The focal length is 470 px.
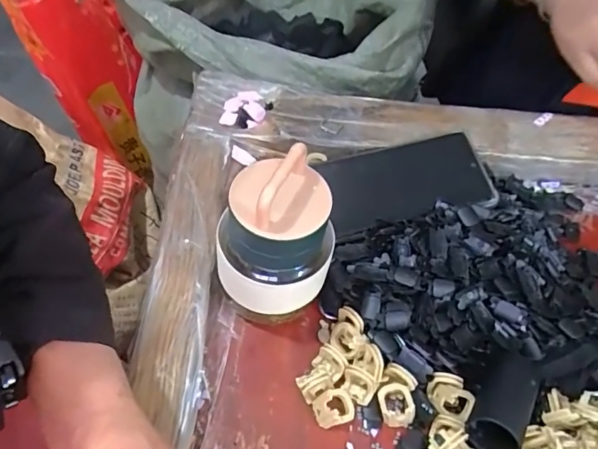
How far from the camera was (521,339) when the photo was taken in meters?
0.33

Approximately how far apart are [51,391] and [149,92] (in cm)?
55.0

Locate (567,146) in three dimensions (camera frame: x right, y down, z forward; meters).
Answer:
(0.239, -0.069, 0.429)

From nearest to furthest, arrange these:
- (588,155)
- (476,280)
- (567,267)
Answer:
(476,280) → (567,267) → (588,155)

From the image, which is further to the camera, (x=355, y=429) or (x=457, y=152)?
(x=457, y=152)

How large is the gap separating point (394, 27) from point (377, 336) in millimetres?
367

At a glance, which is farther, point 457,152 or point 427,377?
point 457,152

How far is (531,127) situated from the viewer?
17.54 inches

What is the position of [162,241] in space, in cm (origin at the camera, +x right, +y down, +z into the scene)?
(-10.5, 1.3, 35.3)

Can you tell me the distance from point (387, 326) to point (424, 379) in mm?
42

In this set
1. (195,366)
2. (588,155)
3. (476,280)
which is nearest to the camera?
(195,366)

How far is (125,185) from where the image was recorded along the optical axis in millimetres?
820

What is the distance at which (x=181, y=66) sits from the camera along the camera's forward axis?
0.57m

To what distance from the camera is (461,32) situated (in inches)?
25.27

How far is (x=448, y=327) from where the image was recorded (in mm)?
325

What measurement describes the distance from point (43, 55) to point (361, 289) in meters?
0.67

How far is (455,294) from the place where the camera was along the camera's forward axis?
0.34m

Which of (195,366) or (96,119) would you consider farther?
(96,119)

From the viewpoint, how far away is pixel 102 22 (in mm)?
777

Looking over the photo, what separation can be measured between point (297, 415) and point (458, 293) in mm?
141

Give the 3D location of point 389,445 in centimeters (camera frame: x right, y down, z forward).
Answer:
(5.8, 14.3, 30.3)

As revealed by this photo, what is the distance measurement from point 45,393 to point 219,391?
0.11 m

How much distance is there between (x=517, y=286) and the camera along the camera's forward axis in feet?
1.12
